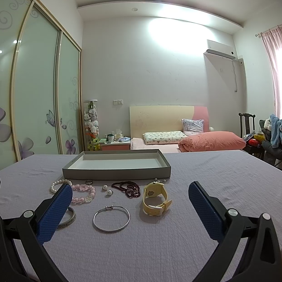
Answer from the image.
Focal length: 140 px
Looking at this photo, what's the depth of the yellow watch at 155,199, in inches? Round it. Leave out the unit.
11
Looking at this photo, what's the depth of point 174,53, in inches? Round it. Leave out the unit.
86
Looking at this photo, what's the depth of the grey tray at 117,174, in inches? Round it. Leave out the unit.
14
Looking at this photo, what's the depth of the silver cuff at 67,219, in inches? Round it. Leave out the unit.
8
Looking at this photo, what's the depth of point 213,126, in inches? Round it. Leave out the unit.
96
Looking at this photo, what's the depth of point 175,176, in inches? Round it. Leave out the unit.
15
